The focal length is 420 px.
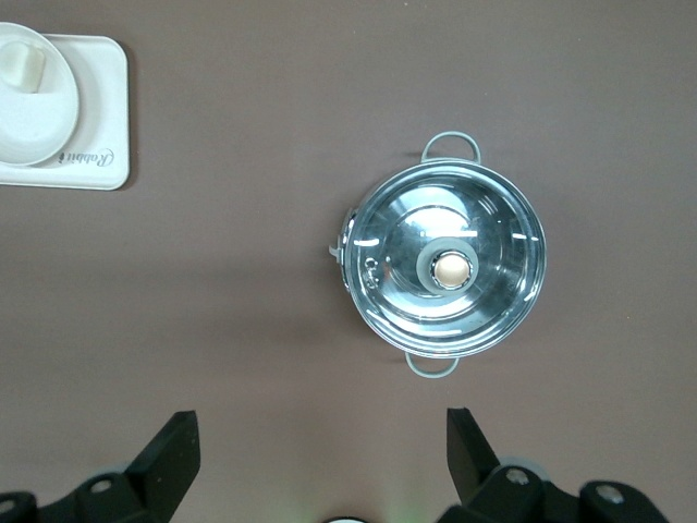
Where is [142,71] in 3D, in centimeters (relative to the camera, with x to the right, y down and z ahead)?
(-31.0, -28.4, 61.9)

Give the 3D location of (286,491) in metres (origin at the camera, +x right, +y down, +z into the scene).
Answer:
(-0.109, 0.387, 0.709)

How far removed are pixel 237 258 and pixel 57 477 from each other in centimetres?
51.5

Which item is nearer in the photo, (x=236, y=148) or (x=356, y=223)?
(x=356, y=223)

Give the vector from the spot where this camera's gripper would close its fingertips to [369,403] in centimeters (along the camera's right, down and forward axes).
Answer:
(4.1, 16.6, 51.3)

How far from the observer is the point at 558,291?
0.63m

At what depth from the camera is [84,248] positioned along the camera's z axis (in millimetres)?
664

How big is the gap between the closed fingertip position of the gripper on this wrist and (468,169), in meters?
0.40

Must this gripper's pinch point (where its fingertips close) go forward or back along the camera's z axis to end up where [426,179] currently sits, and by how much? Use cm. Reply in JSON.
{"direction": "forward", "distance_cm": 34.5}

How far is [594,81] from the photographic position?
23.11 inches

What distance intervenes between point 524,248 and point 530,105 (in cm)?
23.1

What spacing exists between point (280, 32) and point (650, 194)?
584 mm

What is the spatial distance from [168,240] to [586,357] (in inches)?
26.53

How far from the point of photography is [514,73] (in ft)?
1.94

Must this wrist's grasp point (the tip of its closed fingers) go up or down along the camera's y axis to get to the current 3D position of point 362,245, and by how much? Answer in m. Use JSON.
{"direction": "up", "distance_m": 0.081}

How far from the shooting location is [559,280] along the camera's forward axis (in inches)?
24.85

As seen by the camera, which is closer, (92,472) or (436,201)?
(436,201)

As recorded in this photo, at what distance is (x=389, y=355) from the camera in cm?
66.4

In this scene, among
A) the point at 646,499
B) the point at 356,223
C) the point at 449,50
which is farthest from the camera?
the point at 449,50

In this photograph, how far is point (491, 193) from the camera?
0.50 metres

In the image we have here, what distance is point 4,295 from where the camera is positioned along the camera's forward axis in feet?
2.24

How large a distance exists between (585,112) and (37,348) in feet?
3.05

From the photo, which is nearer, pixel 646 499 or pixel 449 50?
pixel 646 499

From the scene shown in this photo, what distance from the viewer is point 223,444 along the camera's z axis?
0.70 metres

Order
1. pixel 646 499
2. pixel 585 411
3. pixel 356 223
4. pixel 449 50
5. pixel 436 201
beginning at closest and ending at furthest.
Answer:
pixel 646 499
pixel 356 223
pixel 436 201
pixel 449 50
pixel 585 411

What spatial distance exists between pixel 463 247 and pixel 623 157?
32.9 centimetres

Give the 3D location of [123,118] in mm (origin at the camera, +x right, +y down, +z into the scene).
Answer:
(-342, -218, 629)
